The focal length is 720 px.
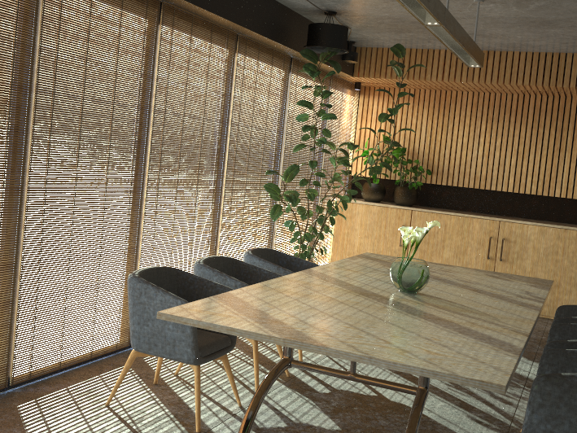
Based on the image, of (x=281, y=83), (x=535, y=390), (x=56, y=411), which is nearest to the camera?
(x=535, y=390)

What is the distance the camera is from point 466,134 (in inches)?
427

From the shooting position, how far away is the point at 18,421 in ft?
15.0

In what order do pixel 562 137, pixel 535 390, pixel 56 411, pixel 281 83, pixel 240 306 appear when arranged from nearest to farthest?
1. pixel 535 390
2. pixel 240 306
3. pixel 56 411
4. pixel 281 83
5. pixel 562 137

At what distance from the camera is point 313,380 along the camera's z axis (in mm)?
6083

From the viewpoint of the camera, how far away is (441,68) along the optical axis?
983 cm

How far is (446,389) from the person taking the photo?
6.24 m

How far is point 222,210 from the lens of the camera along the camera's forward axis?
302 inches

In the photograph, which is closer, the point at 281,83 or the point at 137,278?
the point at 137,278

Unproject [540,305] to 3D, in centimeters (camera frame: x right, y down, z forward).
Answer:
(185, 65, 539)

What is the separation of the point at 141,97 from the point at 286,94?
309 cm

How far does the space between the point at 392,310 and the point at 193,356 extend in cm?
132

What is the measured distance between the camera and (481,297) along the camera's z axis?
5473 millimetres

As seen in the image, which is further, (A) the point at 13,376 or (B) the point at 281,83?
(B) the point at 281,83

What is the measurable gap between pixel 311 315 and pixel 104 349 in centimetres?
252

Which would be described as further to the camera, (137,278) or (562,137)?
(562,137)

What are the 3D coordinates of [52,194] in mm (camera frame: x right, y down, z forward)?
(-1719, -163, 5201)

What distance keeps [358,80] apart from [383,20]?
7.86 feet

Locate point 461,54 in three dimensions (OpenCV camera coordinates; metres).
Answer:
(1.52, -1.44, 6.38)

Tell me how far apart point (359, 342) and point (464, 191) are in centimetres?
780

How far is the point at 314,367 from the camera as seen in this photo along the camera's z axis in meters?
4.35

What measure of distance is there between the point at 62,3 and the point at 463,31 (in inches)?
125

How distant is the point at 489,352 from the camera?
381cm
